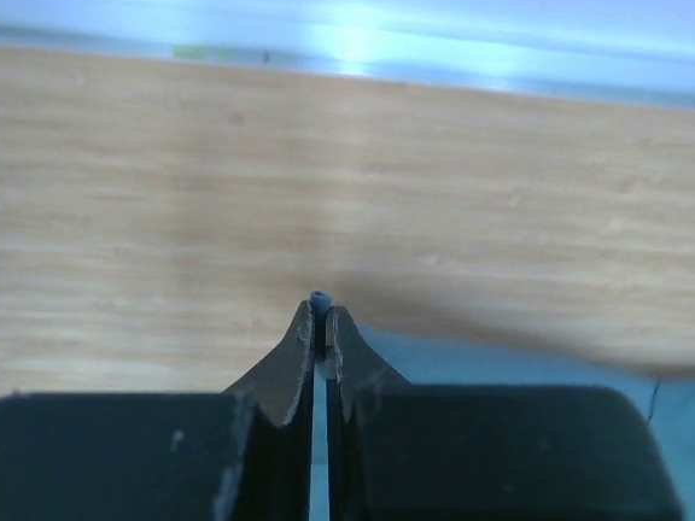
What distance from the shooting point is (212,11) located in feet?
0.865

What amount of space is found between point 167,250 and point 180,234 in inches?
0.44

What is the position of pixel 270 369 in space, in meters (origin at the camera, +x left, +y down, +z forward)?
(0.015, 0.021, 0.091)

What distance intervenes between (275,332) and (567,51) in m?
0.243

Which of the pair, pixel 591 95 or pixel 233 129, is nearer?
pixel 233 129

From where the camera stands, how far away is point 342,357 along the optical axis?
0.098m

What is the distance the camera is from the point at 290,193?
0.266m

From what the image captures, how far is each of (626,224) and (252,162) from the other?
0.225 metres

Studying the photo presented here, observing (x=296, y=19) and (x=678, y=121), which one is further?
(x=678, y=121)

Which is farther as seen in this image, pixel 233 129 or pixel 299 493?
pixel 233 129

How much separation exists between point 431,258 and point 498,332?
58mm

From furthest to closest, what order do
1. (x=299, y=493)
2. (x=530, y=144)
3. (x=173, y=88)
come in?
(x=530, y=144)
(x=173, y=88)
(x=299, y=493)

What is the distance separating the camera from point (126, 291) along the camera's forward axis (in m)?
0.255

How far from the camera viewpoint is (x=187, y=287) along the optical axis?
258 millimetres

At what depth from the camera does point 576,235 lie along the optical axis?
0.284 meters

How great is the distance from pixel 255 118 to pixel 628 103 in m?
0.225

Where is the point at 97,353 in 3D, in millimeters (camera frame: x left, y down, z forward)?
(136, 51, 252)

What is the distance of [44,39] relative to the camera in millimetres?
261

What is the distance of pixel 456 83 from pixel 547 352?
0.547 feet

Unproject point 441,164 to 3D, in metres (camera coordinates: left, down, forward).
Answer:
(-0.054, -0.056, 0.276)

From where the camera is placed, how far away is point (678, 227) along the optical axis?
0.955 feet

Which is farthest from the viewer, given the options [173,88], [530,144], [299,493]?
[530,144]

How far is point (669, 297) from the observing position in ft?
0.949
